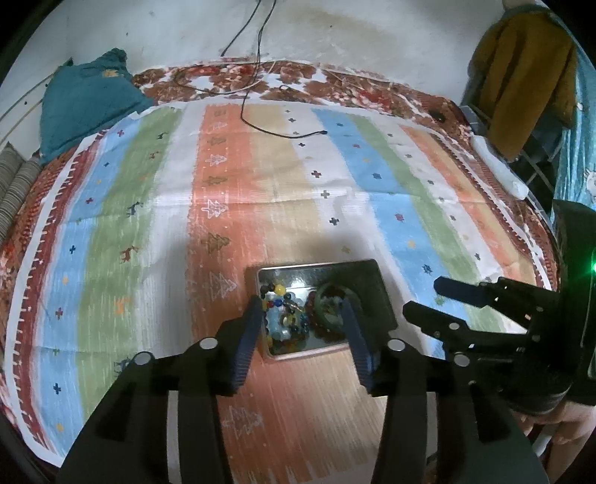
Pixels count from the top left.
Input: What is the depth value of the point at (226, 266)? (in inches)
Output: 11.3
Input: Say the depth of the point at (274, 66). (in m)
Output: 0.707
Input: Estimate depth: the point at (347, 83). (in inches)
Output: 30.0
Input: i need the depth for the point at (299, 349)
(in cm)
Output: 24.9
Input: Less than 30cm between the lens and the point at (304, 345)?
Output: yes
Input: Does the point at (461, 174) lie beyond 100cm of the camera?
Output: no
